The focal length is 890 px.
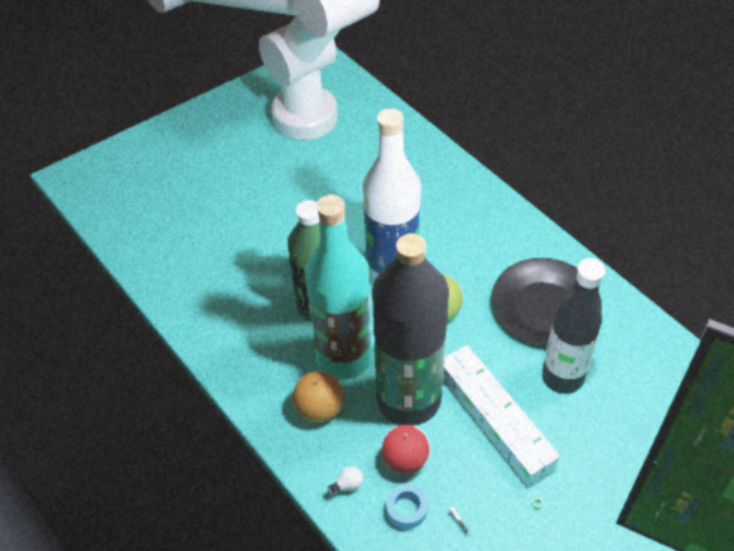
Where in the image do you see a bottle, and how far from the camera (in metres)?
(409, 334), 0.990 metres

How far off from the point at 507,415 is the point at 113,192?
0.726 meters

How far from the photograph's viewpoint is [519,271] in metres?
1.291

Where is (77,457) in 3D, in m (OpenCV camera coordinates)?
(-0.678, 0.429, 2.144)

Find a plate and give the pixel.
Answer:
(532, 295)

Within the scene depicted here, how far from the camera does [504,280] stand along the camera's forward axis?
127.9cm

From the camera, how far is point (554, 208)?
260.0cm

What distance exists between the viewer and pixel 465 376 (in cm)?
115.5

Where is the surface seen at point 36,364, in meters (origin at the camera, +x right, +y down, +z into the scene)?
(-0.828, 0.226, 2.314)

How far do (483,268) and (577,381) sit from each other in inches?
9.69

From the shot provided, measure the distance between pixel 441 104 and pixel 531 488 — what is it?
1.998 meters

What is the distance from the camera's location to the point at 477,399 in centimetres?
113.3

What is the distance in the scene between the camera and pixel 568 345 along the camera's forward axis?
1086mm

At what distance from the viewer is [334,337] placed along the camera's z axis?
1125 millimetres

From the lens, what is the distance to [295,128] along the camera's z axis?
58.17 inches
